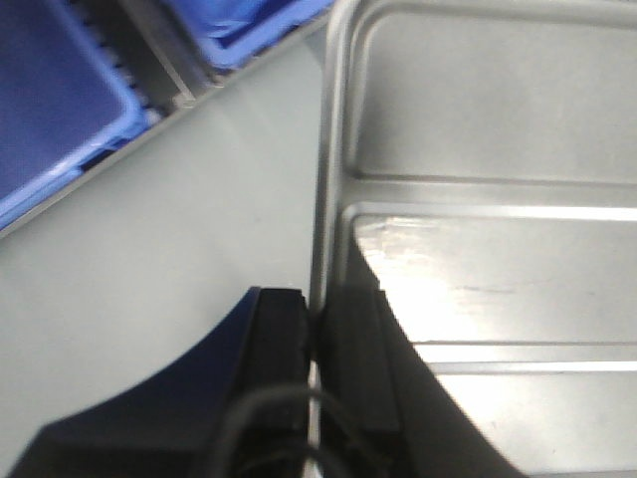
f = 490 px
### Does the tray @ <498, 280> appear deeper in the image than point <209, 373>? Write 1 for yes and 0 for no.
1

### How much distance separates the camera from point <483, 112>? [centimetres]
Roughly 12.9 centimetres from the viewpoint.

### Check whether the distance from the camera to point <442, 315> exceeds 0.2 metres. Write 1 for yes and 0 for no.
0

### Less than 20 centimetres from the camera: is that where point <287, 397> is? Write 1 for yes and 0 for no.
1

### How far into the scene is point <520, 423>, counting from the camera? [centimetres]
The depth is 16.7 centimetres.

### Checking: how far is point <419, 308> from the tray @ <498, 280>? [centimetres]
~2.5 centimetres

